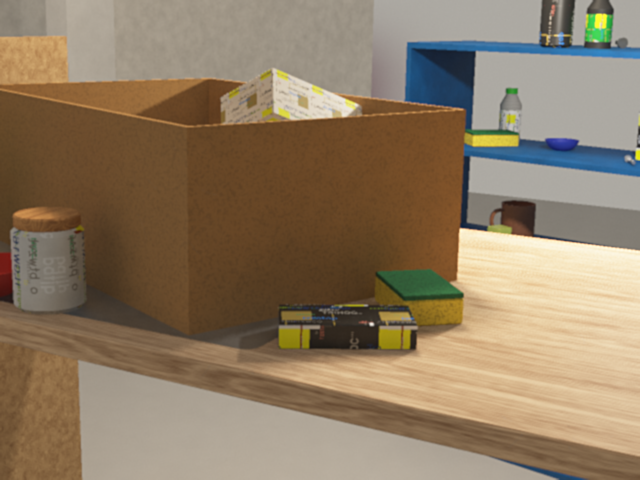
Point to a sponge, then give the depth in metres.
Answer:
(421, 295), 1.114 metres

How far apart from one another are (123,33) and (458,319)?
415.7 centimetres

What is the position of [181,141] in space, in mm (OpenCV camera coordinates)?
(-141, -100, 1038)

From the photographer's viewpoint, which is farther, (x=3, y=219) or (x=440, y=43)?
(x=440, y=43)

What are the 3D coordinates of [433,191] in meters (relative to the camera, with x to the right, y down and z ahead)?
(0.140, -0.060, 1.259)

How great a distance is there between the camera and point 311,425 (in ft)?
8.457

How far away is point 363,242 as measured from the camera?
3.948 ft

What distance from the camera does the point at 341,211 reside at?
117.3 centimetres

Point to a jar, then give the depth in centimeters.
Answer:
(48, 260), 111.8 centimeters

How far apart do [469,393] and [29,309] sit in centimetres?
50.5

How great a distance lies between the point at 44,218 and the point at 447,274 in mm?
505

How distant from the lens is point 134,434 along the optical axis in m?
2.503

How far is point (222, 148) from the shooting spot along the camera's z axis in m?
1.057

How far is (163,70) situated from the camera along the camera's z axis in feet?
17.118

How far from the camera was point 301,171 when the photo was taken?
1.127m

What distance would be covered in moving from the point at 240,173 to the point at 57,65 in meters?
1.006

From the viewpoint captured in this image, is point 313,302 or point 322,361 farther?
point 313,302

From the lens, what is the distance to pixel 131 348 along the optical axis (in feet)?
3.412

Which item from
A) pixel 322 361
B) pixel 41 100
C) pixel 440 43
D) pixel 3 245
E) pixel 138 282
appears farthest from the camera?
pixel 440 43
